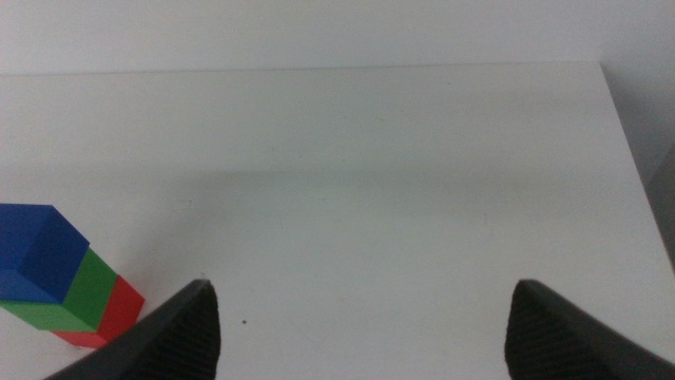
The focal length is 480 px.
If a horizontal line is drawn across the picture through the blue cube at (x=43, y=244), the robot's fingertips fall below it.
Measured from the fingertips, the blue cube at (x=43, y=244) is 27.4 cm away.
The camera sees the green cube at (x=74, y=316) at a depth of 33.5 cm.
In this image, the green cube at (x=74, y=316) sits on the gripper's left.
